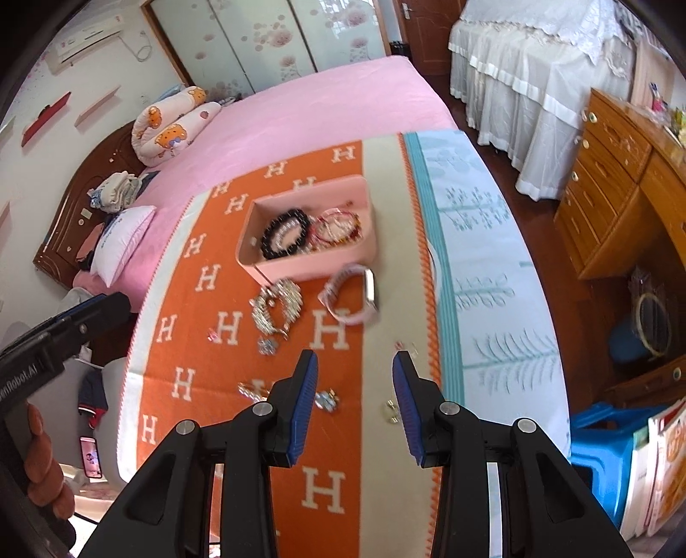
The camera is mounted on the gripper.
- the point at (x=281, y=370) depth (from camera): 279 millimeters.
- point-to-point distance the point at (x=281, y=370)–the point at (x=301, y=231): 188 millimeters.
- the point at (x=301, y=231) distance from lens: 353 millimeters.
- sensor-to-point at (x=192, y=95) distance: 1312 millimeters.
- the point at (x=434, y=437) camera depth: 70 millimeters.
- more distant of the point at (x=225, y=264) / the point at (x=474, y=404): The point at (x=225, y=264).
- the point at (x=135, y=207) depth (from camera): 828 millimeters.
